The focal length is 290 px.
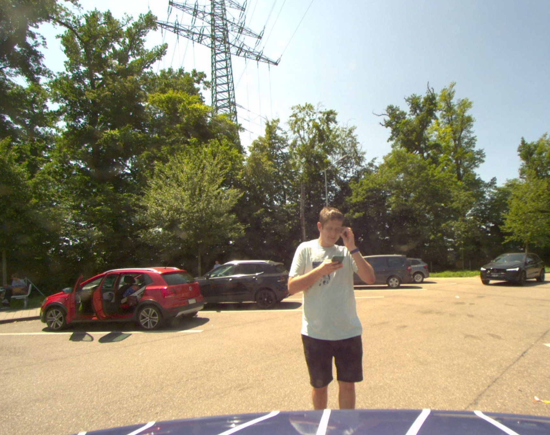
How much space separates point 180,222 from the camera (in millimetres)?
20019

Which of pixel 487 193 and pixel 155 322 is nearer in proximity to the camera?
pixel 155 322

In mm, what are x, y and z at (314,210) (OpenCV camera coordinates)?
(4122, -649, 29510)

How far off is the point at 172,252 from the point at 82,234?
21.7ft

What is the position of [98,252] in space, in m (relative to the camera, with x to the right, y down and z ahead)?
(-11.29, 2.54, 21.67)

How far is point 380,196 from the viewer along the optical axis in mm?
25902

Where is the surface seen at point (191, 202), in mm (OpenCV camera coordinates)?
(-4407, -688, 17766)

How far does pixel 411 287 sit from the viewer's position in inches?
565

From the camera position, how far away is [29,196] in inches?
569

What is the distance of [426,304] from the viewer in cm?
903

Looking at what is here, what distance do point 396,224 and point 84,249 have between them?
80.8ft

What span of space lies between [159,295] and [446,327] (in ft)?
22.2

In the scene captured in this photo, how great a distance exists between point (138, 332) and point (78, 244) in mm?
18129

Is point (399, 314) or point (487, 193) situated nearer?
point (399, 314)

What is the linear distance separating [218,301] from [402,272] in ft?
29.1

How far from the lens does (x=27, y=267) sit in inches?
825

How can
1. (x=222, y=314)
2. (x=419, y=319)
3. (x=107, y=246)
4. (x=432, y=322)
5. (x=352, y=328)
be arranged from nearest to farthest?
1. (x=352, y=328)
2. (x=432, y=322)
3. (x=419, y=319)
4. (x=222, y=314)
5. (x=107, y=246)

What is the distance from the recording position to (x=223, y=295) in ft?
31.8

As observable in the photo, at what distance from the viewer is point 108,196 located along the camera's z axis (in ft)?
76.6

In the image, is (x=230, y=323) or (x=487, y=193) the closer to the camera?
(x=230, y=323)

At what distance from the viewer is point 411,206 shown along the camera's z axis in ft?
87.5

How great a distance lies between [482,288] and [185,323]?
519 inches

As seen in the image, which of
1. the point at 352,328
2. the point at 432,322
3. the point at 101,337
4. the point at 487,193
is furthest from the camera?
the point at 487,193
